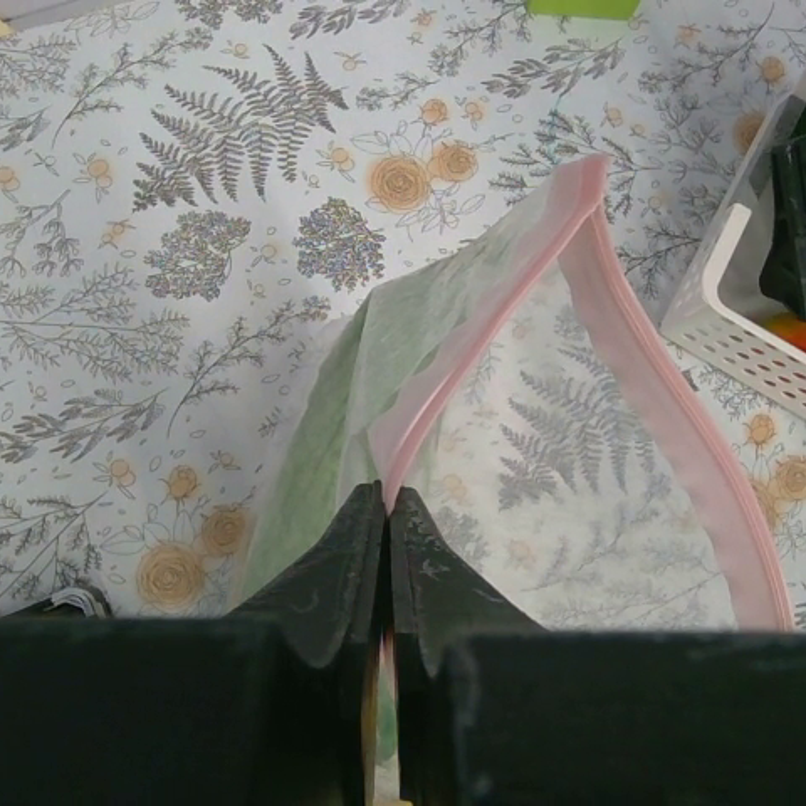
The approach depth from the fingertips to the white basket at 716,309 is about 22.2 centimetres.
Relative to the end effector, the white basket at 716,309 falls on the right.
